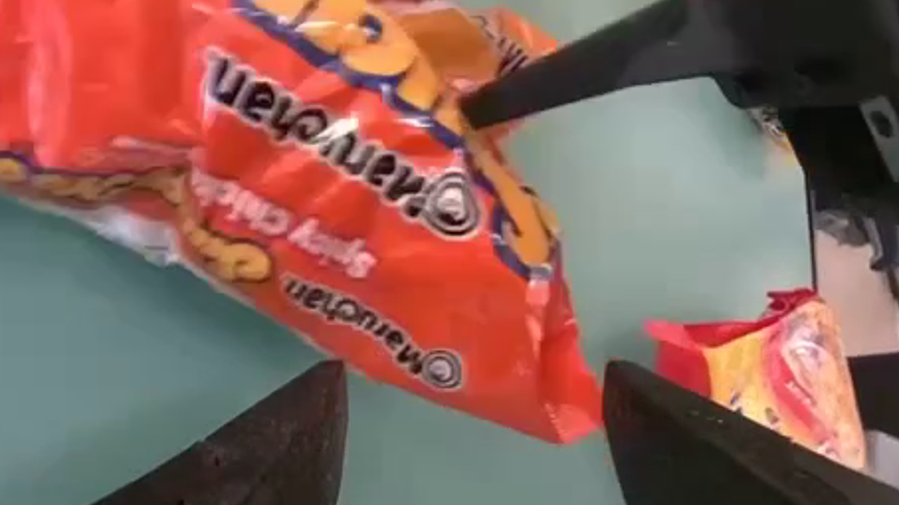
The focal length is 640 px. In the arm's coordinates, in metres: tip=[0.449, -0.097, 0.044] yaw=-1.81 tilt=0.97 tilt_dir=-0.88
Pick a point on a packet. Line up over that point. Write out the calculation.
Packet: pixel (561, 416)
Going straight down, the gripper lands at: (478, 388)
Gap right in the picture ≈ 0.016 m
Gap up in the picture ≈ -0.003 m
Picture right, in the arm's axes = (cos(yaw), sin(yaw)) = (cos(-1.81), sin(-1.81)) = (-0.237, -0.972)
Picture up, in the arm's axes = (-sin(yaw), cos(yaw)) = (0.972, -0.237)
Move = gap right × picture right + gap up × picture up = 0.016 × (-0.237, -0.972) + (-0.003) × (0.972, -0.237) = (-0.007, -0.015) m
Target = tip + move = (0.449, -0.097) + (-0.007, -0.015) = (0.442, -0.112) m
Distance to move = √((-0.007)² + (-0.015)²) = 0.017 m
Lined up before moving (within 0.02 m)? 0.017 < 0.02, so yes
